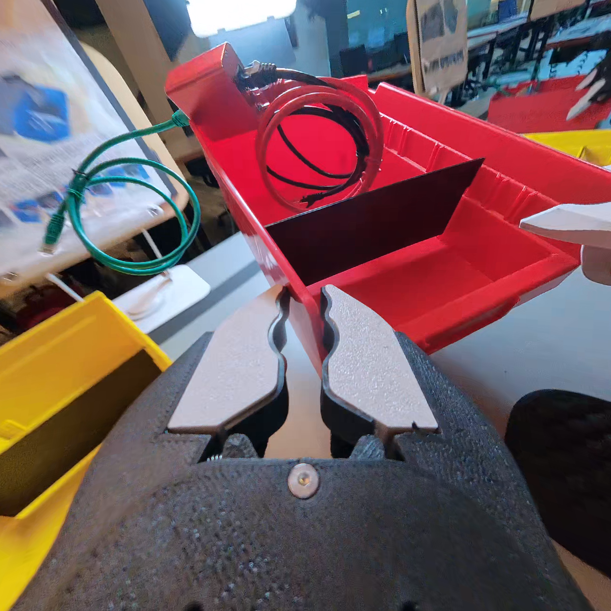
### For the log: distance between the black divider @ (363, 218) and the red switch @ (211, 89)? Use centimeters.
Around 16.1 centimeters

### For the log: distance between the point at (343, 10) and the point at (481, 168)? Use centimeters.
Around 638.6 centimeters

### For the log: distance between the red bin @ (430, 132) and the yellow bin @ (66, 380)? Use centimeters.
Around 54.9 centimeters

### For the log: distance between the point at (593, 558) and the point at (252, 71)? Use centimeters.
Around 41.8 centimeters

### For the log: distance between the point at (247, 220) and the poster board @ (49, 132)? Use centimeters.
Around 38.5 centimeters

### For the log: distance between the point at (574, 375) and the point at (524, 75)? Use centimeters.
Around 582.7 centimeters

